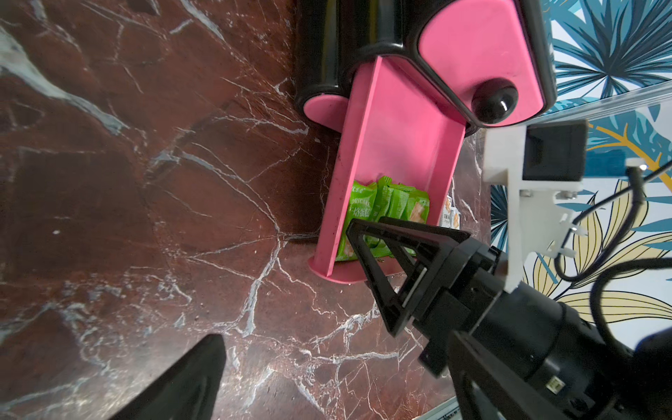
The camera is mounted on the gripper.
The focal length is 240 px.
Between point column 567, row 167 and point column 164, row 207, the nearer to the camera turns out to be point column 567, row 167.
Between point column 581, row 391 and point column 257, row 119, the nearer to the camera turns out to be point column 581, row 391.
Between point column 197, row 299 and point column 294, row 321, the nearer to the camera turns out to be point column 197, row 299.
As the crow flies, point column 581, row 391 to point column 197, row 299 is 22.4 cm.
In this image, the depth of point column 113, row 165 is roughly 14.1 cm.
